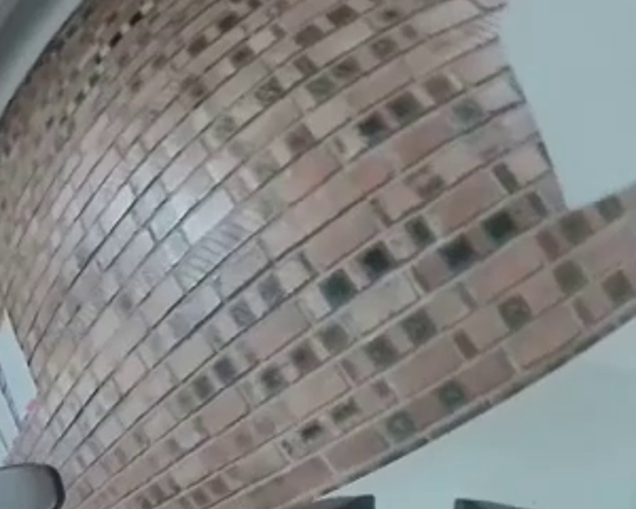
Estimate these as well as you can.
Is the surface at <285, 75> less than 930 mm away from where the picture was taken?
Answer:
yes
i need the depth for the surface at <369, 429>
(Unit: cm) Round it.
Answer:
45 cm
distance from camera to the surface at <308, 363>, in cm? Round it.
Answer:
50 cm
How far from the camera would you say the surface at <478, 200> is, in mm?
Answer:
436 mm
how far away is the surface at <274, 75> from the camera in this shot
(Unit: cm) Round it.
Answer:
57 cm
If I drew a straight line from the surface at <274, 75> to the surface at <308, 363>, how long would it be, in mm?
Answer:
500 mm
